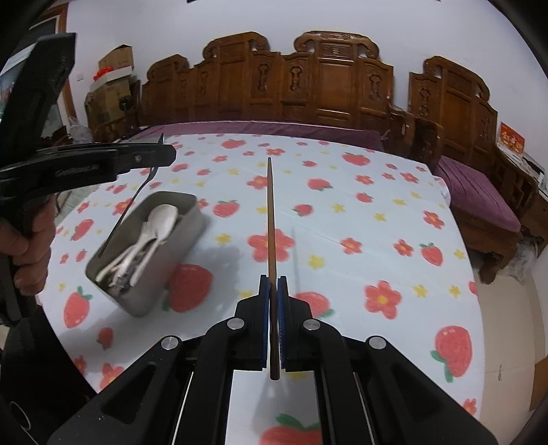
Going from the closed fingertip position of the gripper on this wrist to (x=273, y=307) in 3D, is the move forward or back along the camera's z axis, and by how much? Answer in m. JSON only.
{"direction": "back", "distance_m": 0.021}

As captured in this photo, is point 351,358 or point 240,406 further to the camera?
point 240,406

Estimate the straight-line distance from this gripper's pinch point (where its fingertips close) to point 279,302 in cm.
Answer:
3.1

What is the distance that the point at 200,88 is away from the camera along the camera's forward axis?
127.9 cm

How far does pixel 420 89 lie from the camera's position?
0.80 m

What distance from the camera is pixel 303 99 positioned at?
111.3 cm

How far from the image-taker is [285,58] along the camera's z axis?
100.6 centimetres

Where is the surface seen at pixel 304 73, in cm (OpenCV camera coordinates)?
(19.5, -97.3, 102.3)

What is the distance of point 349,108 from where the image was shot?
1.04 meters

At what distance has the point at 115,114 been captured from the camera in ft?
4.33

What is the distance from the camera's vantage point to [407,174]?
483 mm

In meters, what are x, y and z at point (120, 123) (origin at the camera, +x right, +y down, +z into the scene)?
(-1.395, -0.989, 1.375)

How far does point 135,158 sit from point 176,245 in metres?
0.18

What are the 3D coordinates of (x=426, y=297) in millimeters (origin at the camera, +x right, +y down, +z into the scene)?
(221, 96, 231)

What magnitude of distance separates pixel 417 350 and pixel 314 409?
5.59 inches

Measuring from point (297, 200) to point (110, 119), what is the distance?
6.619 feet

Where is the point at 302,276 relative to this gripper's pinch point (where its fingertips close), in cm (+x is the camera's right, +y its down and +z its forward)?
(4.0, 2.5, 14.8)

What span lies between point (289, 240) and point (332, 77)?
3.892 ft

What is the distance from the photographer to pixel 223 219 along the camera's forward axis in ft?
1.21

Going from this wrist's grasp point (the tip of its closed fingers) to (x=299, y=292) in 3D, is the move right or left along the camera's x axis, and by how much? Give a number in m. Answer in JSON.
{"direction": "right", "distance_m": 0.033}

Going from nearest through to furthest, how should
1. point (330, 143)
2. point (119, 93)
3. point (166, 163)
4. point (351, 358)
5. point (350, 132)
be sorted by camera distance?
point (351, 358), point (166, 163), point (330, 143), point (350, 132), point (119, 93)

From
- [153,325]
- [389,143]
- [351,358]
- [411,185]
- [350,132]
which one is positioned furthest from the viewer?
[350,132]

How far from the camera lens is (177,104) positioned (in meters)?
1.40

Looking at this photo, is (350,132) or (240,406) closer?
(240,406)

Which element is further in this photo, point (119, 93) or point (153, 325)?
point (119, 93)

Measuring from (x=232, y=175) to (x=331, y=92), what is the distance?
3.255 ft

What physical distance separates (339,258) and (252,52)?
146.0 centimetres
